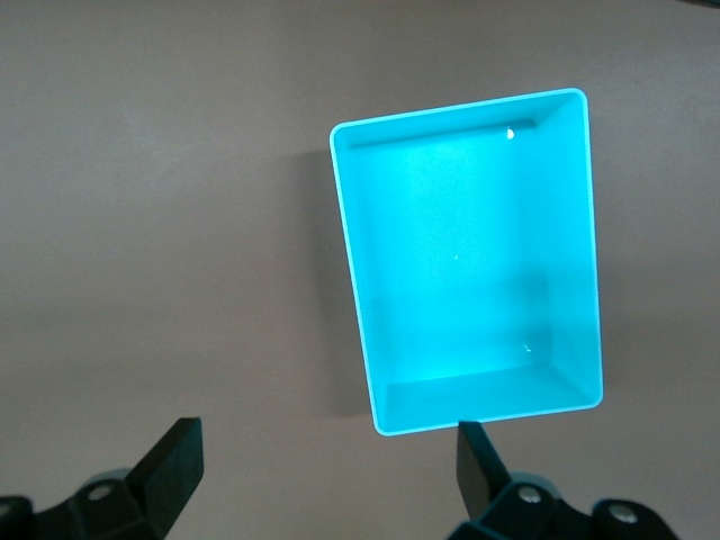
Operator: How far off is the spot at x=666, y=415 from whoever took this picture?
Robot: 0.539 m.
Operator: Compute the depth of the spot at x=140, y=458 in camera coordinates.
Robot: 0.556 m.
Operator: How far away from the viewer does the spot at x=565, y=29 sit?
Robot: 0.472 m.
